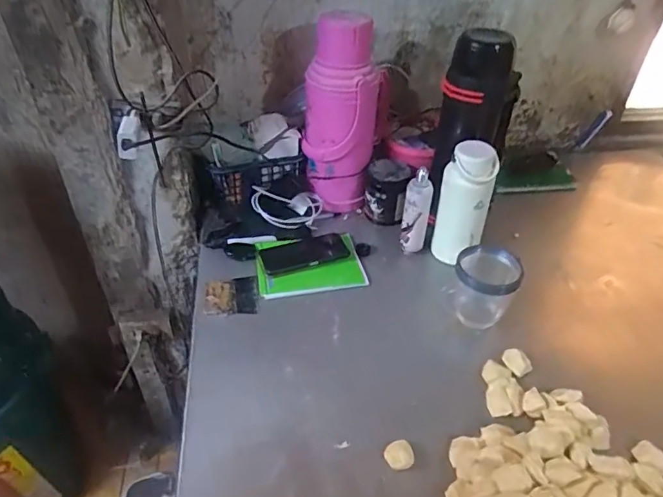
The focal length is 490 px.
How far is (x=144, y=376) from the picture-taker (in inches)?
56.88

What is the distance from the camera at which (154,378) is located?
1.463m

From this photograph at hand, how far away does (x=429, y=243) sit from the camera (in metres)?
1.018

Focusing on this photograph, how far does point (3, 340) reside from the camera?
3.614 ft

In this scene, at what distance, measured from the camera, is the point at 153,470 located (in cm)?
149.6

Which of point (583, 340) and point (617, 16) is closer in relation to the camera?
point (583, 340)

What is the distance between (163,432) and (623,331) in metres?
1.308

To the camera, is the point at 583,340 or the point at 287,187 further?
the point at 287,187

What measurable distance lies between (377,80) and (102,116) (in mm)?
532

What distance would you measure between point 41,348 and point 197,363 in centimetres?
70.4

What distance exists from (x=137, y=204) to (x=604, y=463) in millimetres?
929

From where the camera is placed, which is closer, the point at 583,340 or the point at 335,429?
the point at 335,429

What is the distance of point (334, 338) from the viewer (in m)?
0.869

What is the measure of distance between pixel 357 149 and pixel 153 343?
715 mm

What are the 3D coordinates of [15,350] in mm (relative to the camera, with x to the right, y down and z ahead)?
(-745, 242, 1129)

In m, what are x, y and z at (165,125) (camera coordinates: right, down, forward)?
(-0.303, -0.224, 0.889)

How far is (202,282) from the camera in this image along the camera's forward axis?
951 mm

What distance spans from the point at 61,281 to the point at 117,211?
2.206 feet

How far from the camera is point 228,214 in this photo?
110.3 centimetres

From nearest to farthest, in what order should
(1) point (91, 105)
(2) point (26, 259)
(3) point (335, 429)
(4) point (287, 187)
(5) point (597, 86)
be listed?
(3) point (335, 429), (1) point (91, 105), (4) point (287, 187), (5) point (597, 86), (2) point (26, 259)

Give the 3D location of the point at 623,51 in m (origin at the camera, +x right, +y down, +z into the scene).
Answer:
(0.691, -0.467, 1.216)

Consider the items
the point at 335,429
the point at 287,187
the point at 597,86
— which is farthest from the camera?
the point at 597,86

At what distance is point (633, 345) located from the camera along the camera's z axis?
0.935m
